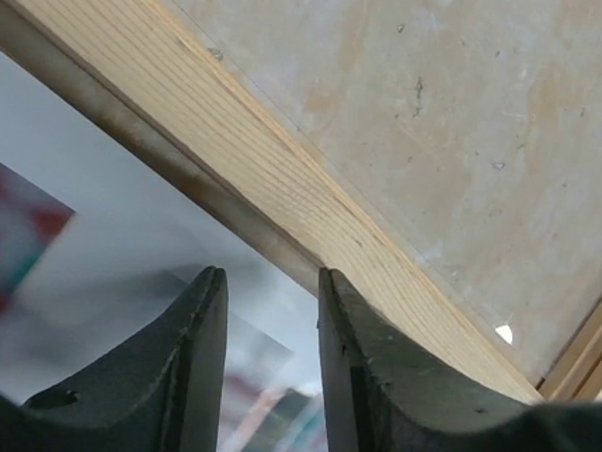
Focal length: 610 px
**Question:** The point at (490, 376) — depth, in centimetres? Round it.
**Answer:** 23 cm

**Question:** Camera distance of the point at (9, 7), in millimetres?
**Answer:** 93 mm

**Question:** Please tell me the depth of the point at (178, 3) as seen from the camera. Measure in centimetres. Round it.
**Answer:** 13 cm

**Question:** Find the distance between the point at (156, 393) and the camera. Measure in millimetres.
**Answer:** 76 mm

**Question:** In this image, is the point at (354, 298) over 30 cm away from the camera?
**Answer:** no

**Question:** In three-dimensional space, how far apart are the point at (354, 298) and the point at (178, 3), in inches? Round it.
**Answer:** 3 in

